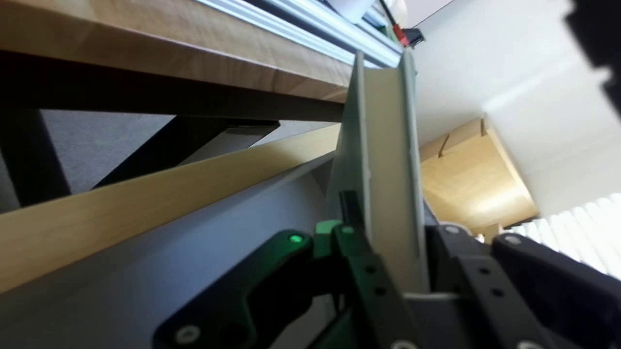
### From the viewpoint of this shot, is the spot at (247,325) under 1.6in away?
nope

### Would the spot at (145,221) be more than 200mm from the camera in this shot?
nope

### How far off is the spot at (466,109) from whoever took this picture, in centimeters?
179.9cm

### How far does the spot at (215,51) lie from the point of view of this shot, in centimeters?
21.3cm

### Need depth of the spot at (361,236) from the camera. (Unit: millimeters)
123mm

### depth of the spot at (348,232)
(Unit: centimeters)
12.5cm

